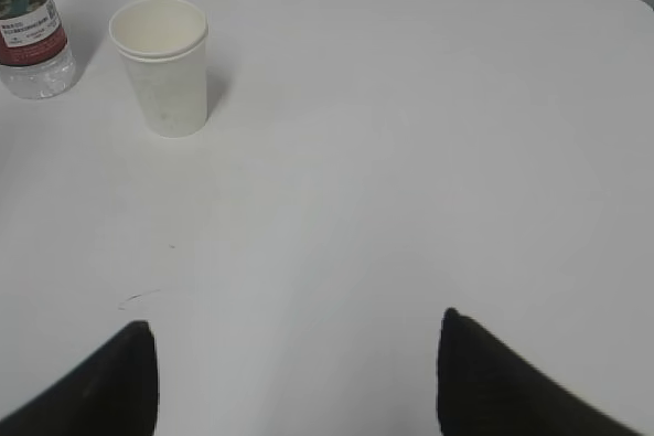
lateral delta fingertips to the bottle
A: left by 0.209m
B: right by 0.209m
A: left by 0.209m

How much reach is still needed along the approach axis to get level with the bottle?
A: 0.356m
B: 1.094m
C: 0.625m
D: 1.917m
A: 0.356m

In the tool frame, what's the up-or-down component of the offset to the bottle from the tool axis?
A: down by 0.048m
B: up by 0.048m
B: up by 0.048m

